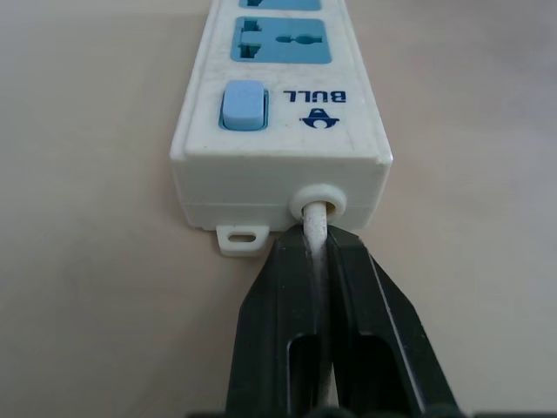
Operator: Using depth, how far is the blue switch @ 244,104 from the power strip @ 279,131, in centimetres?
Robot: ~1.2 cm
